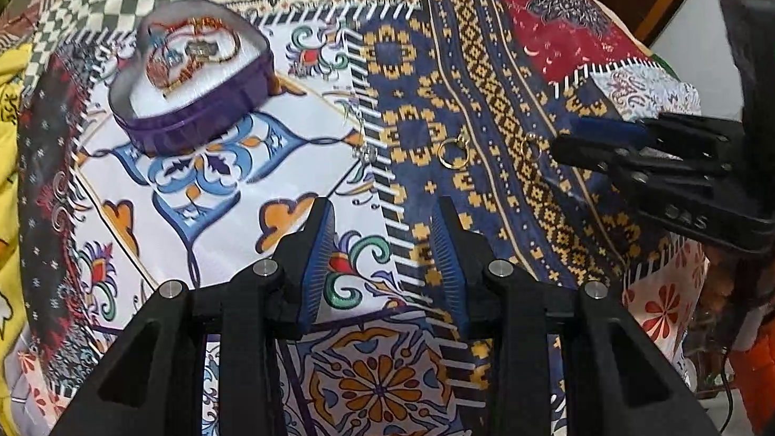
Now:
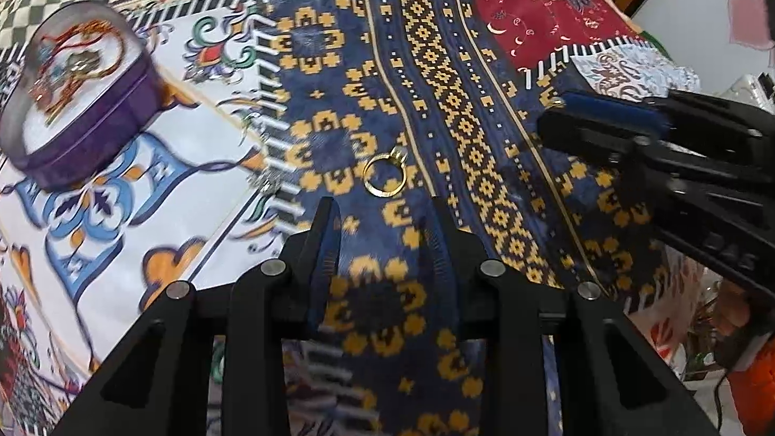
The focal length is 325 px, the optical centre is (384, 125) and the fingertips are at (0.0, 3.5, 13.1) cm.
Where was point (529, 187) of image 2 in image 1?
[558, 171]
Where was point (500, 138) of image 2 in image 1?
[535, 135]
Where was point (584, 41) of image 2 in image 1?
[601, 61]
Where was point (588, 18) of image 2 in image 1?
[605, 43]
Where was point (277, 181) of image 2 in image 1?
[374, 153]
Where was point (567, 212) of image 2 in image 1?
[588, 192]
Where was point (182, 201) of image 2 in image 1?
[296, 166]
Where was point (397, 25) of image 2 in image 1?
[456, 45]
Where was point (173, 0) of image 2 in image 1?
[273, 10]
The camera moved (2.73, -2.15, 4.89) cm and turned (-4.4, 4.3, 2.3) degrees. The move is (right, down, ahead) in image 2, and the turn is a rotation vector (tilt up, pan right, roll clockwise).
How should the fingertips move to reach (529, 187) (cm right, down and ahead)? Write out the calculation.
Same point in image 1: (558, 171)
Lens distortion: significant, but it mostly cancels in the depth
Corrected for the turn = (558, 171) rotated by (4.4, -4.3, -2.3) degrees = (528, 138)
Disparity in y = 138 - 187 = -49 px
Pixels from centre = 138 - 125 = 13 px
Depth = (focal length × move down - pixels from centre × move ahead) / disparity = (325 × (-2.15) - 13 × 4.89) / (-49) = (-698.75 - 63.57) / (-49) = -762.32 / (-49) = 15.6 cm
Right of the camera ≈ 7.6 cm
Down from the camera ≈ 3.2 cm
Offset = (right, down, depth) - fingertips = (7.6, 3.2, 15.6) - (0.0, 3.5, 13.1) = (7.6, -0.3, 2.5) cm
Between the fingers? no
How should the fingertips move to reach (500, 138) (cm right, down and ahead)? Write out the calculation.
Same point in image 1: (535, 135)
Lens distortion: small
Corrected for the turn = (535, 135) rotated by (4.4, -4.3, -2.3) degrees = (506, 105)
Disparity in y = 105 - 138 = -33 px
Pixels from centre = 105 - 125 = -20 px
Depth = (focal length × move down - pixels from centre × move ahead) / disparity = (325 × (-2.15) - (-20) × 4.89) / (-33) = (-698.75 - (-97.8)) / (-33) = -600.95 / (-33) = 18.2 cm
Right of the camera ≈ 6.8 cm
Down from the camera ≈ 0.8 cm
Offset = (right, down, depth) - fingertips = (6.8, 0.8, 18.2) - (0.0, 3.5, 13.1) = (6.8, -2.7, 5.1) cm
Between the fingers? no
